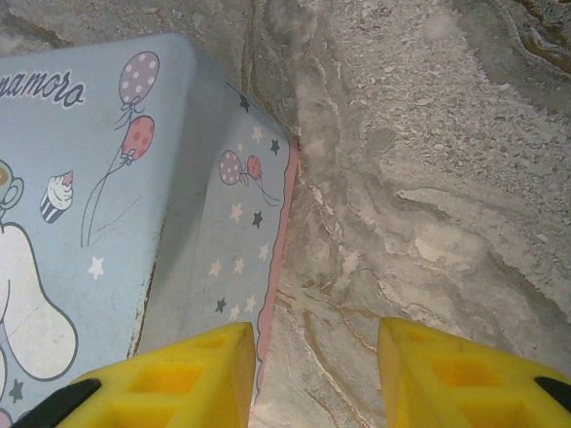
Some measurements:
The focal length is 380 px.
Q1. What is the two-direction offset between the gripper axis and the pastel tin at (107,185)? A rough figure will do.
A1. 0.06 m left; 0.03 m up.

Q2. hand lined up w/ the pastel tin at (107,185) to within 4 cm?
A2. No.

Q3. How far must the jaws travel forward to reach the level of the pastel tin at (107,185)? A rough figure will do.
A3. 0.03 m.

